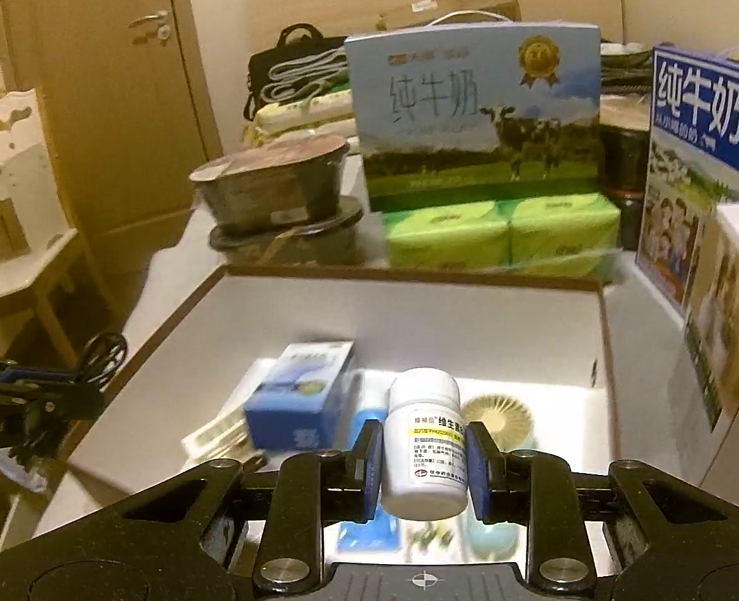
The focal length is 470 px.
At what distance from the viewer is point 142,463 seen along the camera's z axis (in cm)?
34.3

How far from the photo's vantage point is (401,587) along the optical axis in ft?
0.176

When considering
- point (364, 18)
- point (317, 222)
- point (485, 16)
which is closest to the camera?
point (317, 222)

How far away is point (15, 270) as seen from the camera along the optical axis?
1.193m

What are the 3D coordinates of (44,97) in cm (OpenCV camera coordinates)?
(-110.2, -67.4, 120.4)

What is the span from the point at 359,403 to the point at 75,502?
1.005 ft

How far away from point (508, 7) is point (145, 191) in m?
1.506

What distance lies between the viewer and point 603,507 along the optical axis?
0.262 ft

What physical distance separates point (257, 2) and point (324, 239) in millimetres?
1269

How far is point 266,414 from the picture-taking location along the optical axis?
1.136 ft

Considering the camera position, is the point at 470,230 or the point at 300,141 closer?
the point at 470,230

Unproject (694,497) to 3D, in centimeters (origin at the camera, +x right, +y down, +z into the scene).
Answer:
(5.7, 3.5, 6.5)

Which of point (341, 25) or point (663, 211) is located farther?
point (341, 25)

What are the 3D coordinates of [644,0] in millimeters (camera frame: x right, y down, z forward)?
(896, -1045, 1183)

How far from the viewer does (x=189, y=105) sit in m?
1.601

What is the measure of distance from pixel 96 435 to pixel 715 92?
1.920 ft

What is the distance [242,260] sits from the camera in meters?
0.596

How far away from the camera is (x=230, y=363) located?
463 millimetres

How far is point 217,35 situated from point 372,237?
129.6 cm

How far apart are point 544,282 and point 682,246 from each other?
219 millimetres

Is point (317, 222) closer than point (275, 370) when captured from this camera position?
No

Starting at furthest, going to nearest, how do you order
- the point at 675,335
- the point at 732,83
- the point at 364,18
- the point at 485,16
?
the point at 364,18 > the point at 485,16 > the point at 675,335 > the point at 732,83

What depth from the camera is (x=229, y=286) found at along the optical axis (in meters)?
0.453
